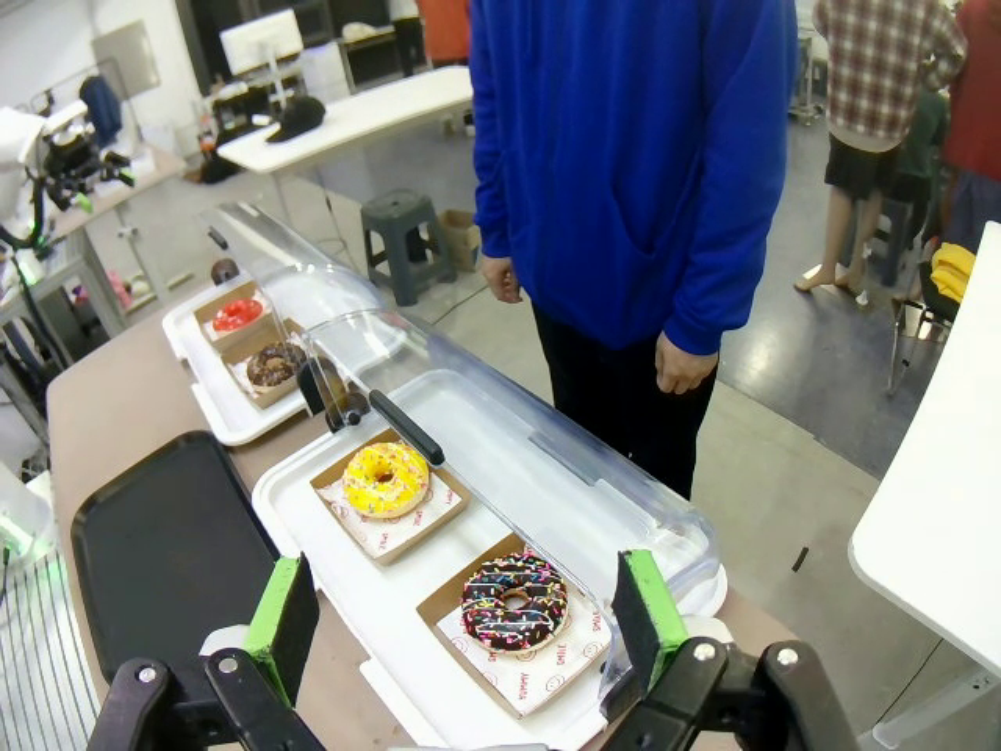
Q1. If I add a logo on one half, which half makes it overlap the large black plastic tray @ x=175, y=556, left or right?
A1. Left.

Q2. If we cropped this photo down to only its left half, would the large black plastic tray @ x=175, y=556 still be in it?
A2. Yes.

